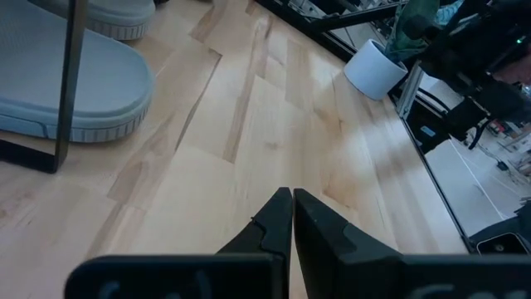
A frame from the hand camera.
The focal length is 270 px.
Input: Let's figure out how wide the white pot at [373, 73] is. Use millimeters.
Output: Maybe 91 millimeters.
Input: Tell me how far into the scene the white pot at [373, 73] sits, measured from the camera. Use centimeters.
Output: Around 47.9 centimeters.
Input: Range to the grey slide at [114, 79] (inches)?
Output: Roughly 6.2 inches from the viewpoint.
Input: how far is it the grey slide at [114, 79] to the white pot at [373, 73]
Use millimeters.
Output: ~437 millimeters
